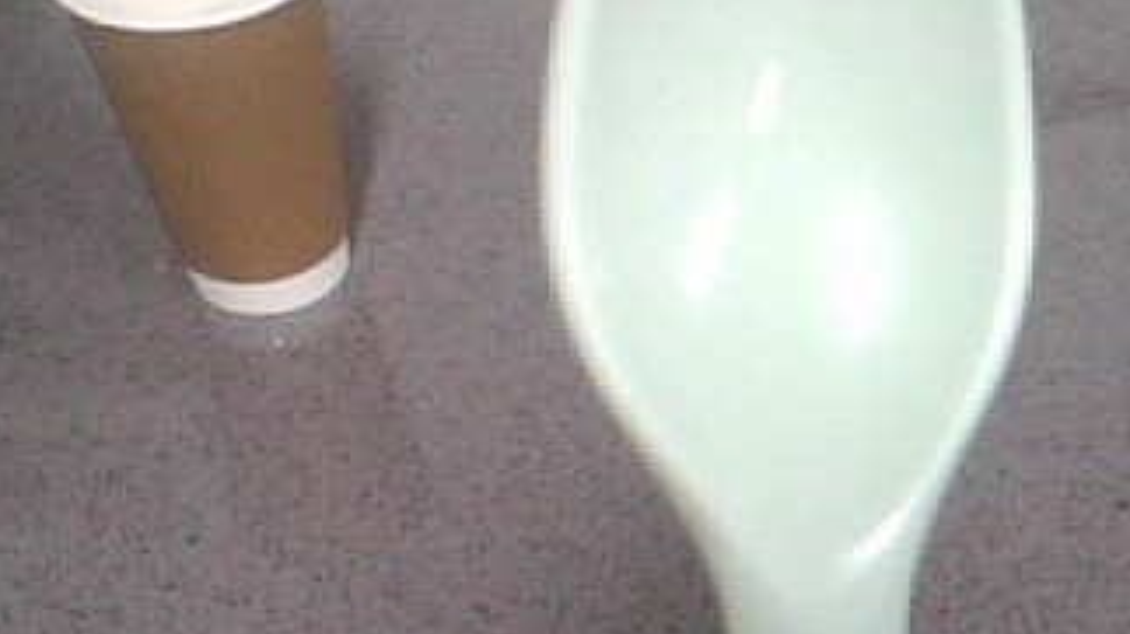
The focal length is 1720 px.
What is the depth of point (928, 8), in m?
0.153
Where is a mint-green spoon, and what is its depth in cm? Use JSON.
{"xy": [795, 201], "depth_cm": 14.7}
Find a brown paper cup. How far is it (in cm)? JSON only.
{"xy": [215, 92], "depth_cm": 55.9}
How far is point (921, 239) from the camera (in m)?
0.148
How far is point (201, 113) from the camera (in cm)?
56.5
